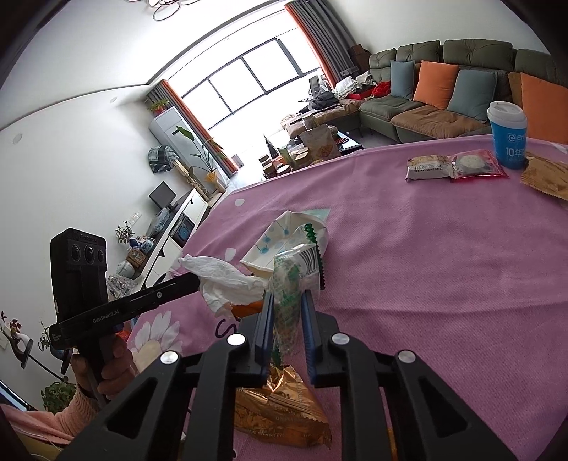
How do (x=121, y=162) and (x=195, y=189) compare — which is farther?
(x=195, y=189)

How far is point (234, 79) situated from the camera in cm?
352.9

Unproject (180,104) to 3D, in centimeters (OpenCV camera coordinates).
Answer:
(-170.3, -227.5, 267.3)

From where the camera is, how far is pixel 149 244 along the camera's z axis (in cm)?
179.4

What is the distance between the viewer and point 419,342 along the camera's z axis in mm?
112

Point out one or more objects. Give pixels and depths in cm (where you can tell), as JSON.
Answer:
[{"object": "tissue", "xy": [227, 280], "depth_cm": 16.6}, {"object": "brown wrapper", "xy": [547, 177]}, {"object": "clear green-printed wrapper", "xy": [295, 280]}, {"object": "gold foil wrapper", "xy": [280, 404], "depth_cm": 10.1}, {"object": "blue paper cup", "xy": [508, 138]}, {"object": "orange scrap", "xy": [249, 309]}]

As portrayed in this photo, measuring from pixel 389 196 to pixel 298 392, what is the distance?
211 millimetres

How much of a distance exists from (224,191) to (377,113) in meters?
2.412

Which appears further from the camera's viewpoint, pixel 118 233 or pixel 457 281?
pixel 118 233

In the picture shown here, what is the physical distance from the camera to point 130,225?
6.225 feet

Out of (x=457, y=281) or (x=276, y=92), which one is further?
(x=276, y=92)

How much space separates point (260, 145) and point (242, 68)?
1862 mm

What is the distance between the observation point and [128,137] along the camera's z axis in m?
2.150

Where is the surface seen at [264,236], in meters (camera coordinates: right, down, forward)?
(-0.023, -0.010, 0.231)

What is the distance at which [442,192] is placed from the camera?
18.2 centimetres

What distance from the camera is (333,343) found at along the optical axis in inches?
3.01

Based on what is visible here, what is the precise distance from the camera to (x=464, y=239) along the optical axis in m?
0.137

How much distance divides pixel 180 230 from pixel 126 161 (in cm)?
125.6
